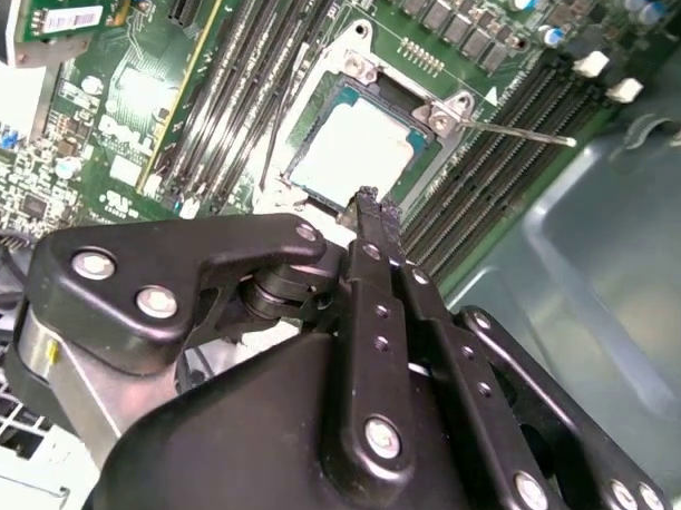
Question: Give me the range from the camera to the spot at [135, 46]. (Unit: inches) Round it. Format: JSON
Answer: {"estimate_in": 7}

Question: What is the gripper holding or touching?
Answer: It doesn't appear to be holding anything, though its fingertips are close to the chip socket and may be touching it.

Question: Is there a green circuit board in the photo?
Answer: Yes, there is.

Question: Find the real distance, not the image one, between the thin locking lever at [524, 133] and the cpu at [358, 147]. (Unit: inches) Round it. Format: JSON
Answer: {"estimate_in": 3}

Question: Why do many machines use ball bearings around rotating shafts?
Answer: Ball bearings reduce friction and wear so the shaft can turn smoothly.

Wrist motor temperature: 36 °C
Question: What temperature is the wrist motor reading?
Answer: The wrist motor is reading 36 °C.

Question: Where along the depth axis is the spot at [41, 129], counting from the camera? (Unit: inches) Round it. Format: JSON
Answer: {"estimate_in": 8}

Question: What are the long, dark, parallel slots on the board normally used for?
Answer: Holding memory modules

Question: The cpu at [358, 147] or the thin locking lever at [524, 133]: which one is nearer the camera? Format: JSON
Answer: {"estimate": "thin locking lever"}

